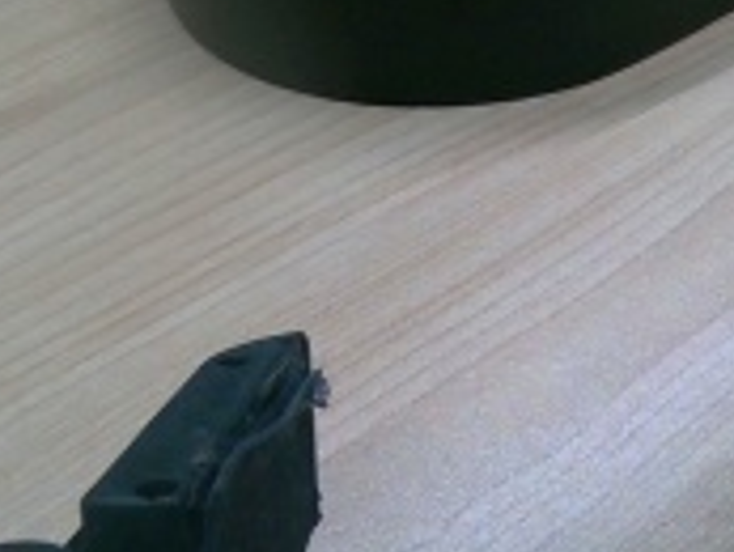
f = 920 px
A straight line from the tray wall near (x=443, y=40) to the surface at (x=430, y=422) would be 8.6 cm long.
For the surface at (x=358, y=452) versus the surface at (x=146, y=235), the deeper object is the surface at (x=146, y=235).
The camera's distance to the surface at (x=719, y=65) comes out to 20.7 cm.
Looking at the surface at (x=316, y=171) and the surface at (x=430, y=422), the one further back is the surface at (x=316, y=171).
The distance of the surface at (x=719, y=65) from the surface at (x=205, y=171) is about 11.7 cm.
The camera sees the surface at (x=672, y=239) at a depth of 17.0 cm.
The distance between the lens and the tray wall near (x=443, y=40) is 19.4 cm.
Looking through the camera, the surface at (x=205, y=171) is about 19.8 cm away.
